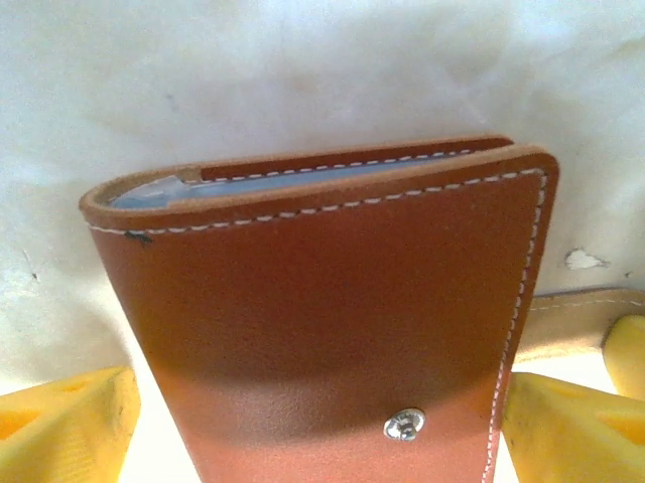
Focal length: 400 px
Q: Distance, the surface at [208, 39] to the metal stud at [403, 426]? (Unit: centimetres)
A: 7.9 centimetres.
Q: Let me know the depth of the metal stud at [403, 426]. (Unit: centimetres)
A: 7.9 centimetres.
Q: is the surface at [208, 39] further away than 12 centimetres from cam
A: Nope.
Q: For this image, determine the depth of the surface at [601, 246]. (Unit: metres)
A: 0.089 metres.
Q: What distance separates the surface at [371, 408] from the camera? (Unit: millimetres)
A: 76 millimetres.
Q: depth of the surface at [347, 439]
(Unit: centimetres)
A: 7.9 centimetres.
